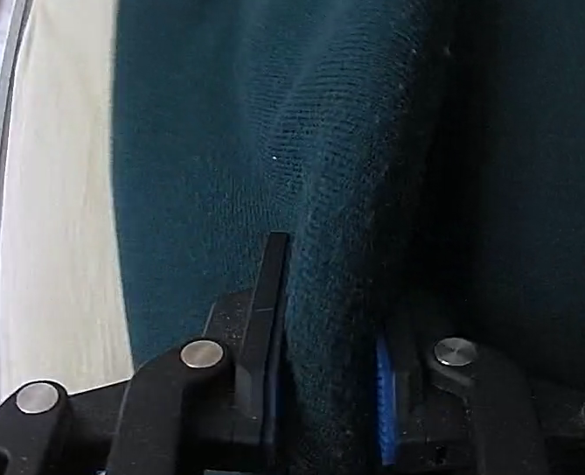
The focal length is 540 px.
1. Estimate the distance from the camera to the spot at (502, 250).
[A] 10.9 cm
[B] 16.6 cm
A
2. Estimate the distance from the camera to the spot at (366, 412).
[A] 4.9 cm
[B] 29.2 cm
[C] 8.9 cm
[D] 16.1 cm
C
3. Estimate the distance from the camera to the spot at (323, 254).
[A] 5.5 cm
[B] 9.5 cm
B
